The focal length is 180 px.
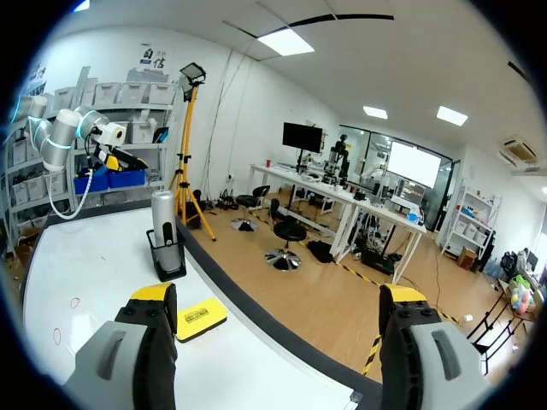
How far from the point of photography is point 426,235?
138.08 inches

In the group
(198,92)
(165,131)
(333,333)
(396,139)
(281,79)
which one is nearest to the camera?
(333,333)

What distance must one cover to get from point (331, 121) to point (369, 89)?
88.92 inches

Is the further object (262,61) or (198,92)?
(262,61)

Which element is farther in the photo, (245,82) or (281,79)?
(281,79)

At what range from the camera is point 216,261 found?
1.580 m

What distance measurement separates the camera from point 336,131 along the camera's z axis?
526.0 centimetres

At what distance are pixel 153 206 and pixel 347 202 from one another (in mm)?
1704

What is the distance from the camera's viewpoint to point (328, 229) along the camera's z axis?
2501 mm

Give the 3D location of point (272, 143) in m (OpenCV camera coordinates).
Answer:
(-0.116, -1.316, 3.430)

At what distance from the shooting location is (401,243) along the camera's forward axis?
2.839 m

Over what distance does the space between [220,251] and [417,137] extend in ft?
19.422

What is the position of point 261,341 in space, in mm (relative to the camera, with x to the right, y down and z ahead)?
(-29, 236, 258)

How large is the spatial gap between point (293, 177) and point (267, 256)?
0.994m

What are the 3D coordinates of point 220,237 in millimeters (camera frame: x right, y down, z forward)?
(-655, 321, 1982)

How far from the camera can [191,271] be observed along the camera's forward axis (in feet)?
1.261

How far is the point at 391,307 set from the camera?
6.4 cm

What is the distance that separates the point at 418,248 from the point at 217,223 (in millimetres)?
3650

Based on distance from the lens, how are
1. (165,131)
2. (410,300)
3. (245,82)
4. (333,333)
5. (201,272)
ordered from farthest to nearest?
1. (245,82)
2. (165,131)
3. (333,333)
4. (201,272)
5. (410,300)

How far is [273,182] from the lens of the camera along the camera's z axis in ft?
12.956

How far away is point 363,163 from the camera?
510.2cm

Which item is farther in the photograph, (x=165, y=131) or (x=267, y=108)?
(x=267, y=108)

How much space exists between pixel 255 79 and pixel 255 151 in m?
1.388
